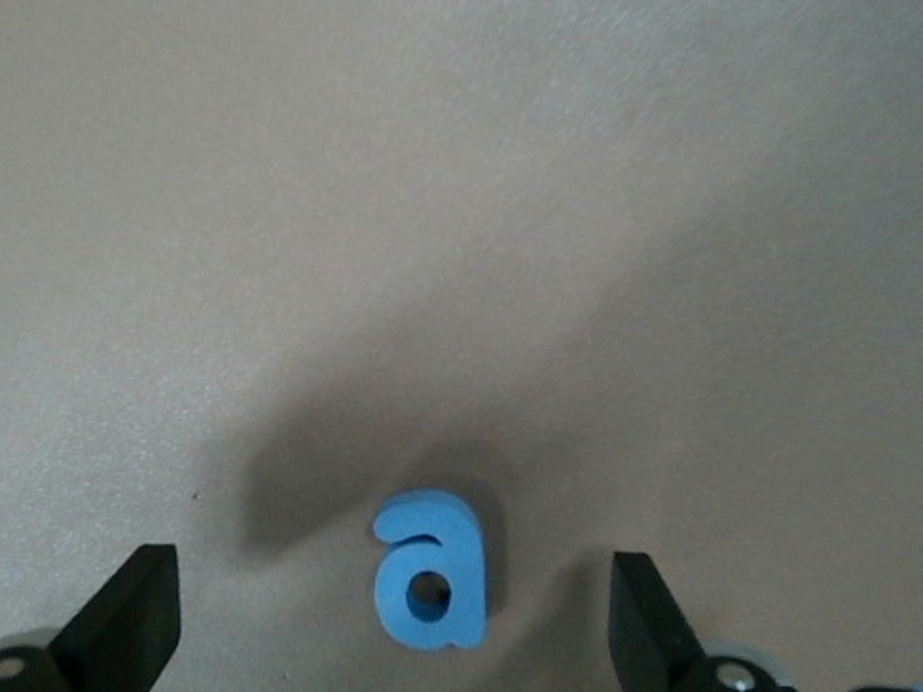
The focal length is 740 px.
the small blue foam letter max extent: 0.034 m
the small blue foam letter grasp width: 0.022 m
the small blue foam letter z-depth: 0.156 m
